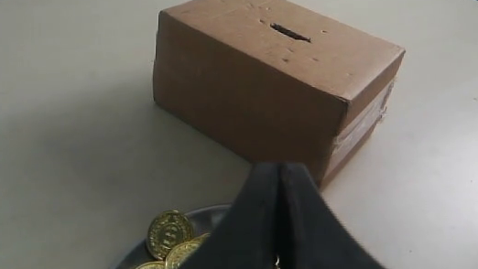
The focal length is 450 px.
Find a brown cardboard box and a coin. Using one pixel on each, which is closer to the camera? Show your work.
Brown cardboard box: at (278, 81), depth ≈ 35.8 cm
Coin: at (171, 228), depth ≈ 31.6 cm
Compare the depths: 31.6 < 35.8
Answer: coin
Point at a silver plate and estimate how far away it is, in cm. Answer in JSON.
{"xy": [203, 219], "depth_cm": 33.4}
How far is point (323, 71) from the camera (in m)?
0.364
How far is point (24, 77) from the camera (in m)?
0.464
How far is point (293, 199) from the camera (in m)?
0.094
